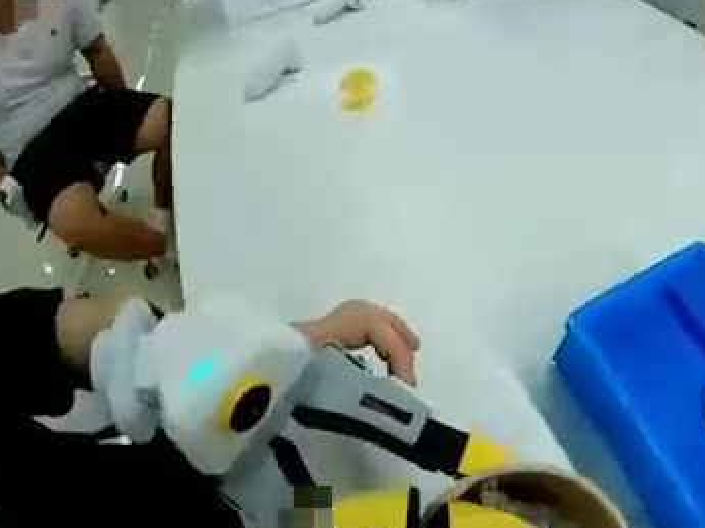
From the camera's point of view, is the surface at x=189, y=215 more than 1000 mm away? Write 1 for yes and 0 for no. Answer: 0
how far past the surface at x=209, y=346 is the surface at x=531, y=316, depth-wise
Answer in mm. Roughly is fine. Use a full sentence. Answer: Subtracting the depth of the surface at x=209, y=346 from that of the surface at x=531, y=316 gives 198 mm.
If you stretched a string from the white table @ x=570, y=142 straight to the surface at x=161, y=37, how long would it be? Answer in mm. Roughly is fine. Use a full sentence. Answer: The estimated distance from the surface at x=161, y=37 to the white table @ x=570, y=142 is 4115 mm.
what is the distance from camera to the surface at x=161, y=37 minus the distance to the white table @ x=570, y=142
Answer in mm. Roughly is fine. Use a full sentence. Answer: In this image, the surface at x=161, y=37 is behind the white table @ x=570, y=142 by roughly 2883 mm.
